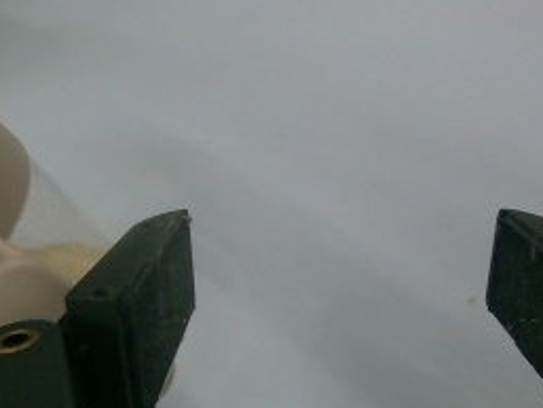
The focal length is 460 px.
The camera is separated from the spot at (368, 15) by 27.7 cm.
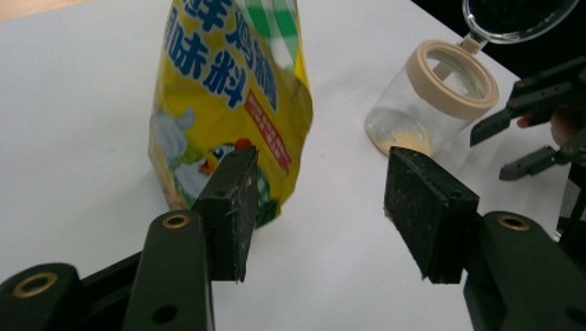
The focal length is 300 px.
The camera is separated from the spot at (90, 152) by 22.1 cm.
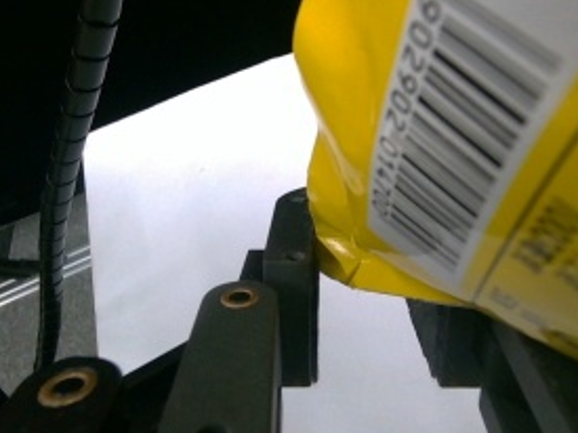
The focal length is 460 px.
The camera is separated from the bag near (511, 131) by 4.5 cm.
